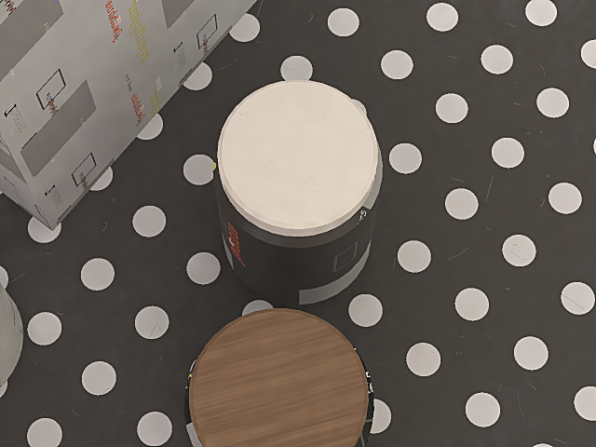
Input: Looking at this photo, what's the depth of point 181,439 in inches? Round it. Leave out the unit.
Output: 28
Input: For this image, determine the depth of the jar @ 297,190. Measure in inches. Round it. Leave out the unit.
Output: 25
Input: how far point 244,291 from the jar @ 297,190
Measure in inches. Round it. Leave out the unit.
Output: 5
Input: Looking at this photo, what's the depth of point 244,291 in inches? Round it. Leave out the unit.
Output: 29
Input: Is it the case that point 206,409 is closer to the camera than point 181,104? Yes or no?
Output: yes
